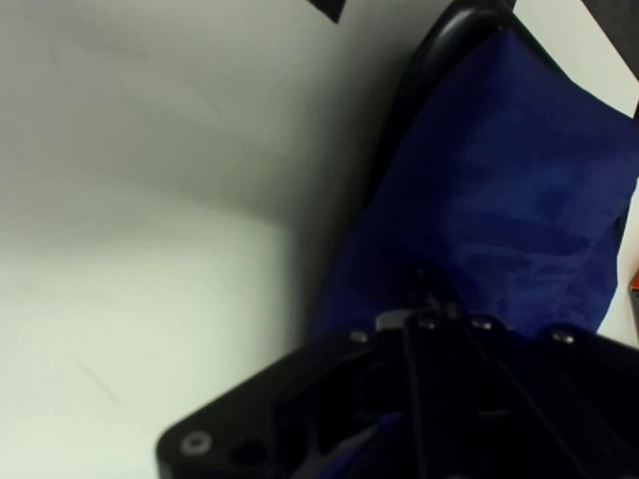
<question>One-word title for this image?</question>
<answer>Grasping</answer>
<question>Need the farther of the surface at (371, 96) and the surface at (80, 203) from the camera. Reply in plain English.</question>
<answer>It's the surface at (371, 96).</answer>
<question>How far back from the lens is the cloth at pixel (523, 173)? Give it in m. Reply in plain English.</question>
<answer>Looks like 0.183 m.</answer>
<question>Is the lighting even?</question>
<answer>No, the white surface is bright at the lower left while shadows darken the middle and the gripper.</answer>
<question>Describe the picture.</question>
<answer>A black gripper reaches over dark blue, fabric-like material lying on a black-edged object on a white surface.</answer>
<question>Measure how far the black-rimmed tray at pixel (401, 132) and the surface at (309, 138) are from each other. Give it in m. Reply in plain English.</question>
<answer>~0.038 m</answer>
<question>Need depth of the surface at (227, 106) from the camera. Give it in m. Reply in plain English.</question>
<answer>Looks like 0.177 m.</answer>
